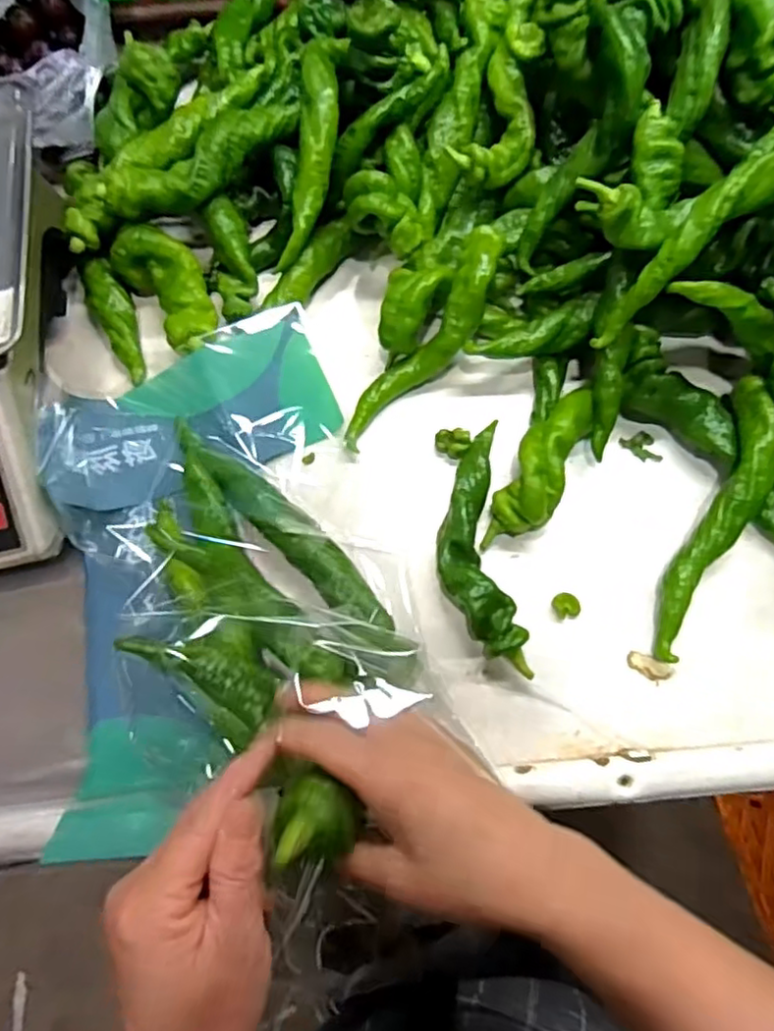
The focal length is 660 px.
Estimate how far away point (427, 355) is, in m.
0.469
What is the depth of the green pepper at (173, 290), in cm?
50.3
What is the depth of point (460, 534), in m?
0.429
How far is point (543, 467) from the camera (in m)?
0.437
